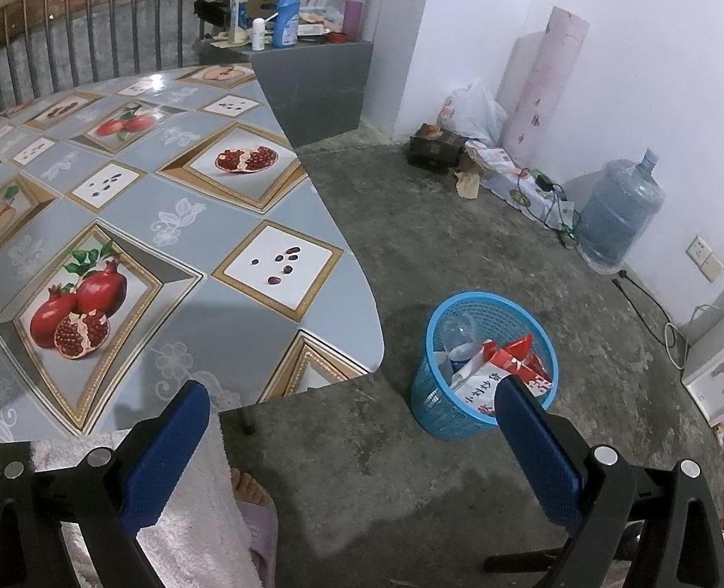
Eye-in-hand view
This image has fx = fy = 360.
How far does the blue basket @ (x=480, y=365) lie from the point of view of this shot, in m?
0.538
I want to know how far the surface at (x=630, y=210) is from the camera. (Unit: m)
0.938
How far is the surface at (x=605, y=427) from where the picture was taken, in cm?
70.9
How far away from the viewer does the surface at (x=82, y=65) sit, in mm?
1332
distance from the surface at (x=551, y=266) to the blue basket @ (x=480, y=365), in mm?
710
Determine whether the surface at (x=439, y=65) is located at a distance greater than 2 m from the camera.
no
